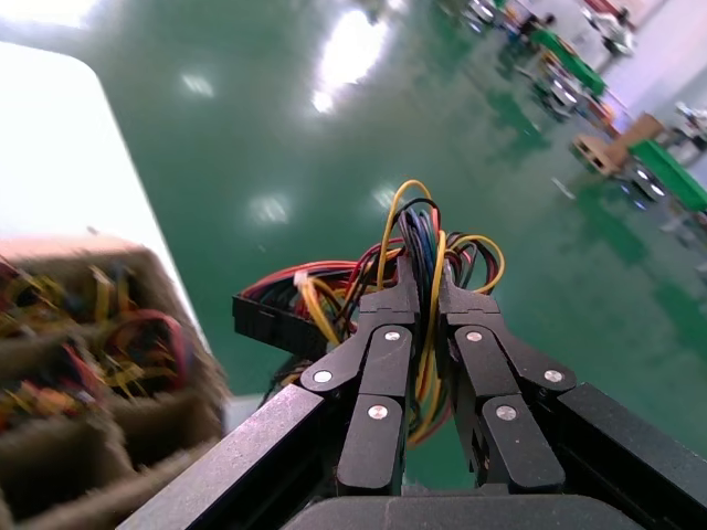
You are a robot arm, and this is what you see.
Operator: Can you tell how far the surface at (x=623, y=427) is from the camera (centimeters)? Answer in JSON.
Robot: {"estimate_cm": 8.1}
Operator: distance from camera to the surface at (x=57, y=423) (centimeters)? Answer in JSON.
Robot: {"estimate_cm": 43.9}
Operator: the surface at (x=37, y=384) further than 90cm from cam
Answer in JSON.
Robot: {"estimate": false}
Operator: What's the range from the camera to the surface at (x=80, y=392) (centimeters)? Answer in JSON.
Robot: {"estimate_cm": 46.1}
